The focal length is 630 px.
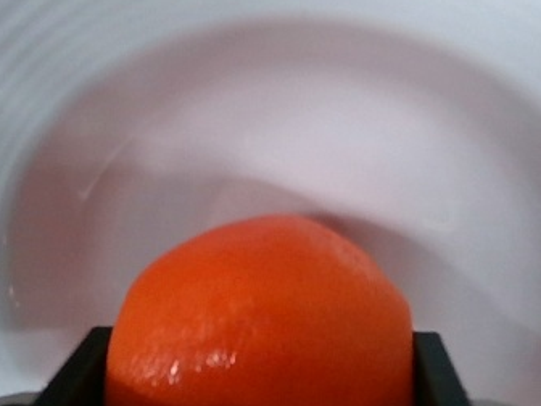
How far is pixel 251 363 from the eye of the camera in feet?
0.40

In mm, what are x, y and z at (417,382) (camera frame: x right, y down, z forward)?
(33, 40, 144)

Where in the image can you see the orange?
(260,352)

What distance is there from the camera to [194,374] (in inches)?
4.87

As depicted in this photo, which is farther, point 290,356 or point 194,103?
point 194,103

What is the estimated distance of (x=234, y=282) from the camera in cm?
13.0

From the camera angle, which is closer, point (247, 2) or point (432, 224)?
point (247, 2)

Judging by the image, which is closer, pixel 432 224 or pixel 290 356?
pixel 290 356

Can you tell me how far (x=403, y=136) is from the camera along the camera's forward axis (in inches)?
5.82

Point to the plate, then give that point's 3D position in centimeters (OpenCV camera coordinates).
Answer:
(348, 70), at (1.8, -3.1, 14.1)

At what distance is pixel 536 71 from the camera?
12.5 cm

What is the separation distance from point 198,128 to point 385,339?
0.07 m

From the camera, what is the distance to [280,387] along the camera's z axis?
12.3 cm

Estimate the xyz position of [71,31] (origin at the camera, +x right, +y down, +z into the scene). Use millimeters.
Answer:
(-44, -38, 138)

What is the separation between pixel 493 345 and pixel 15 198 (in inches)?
5.17

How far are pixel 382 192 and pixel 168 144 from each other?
5.5 cm

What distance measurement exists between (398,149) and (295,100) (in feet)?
0.09

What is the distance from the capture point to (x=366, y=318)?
0.436 ft

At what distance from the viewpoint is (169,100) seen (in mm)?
151
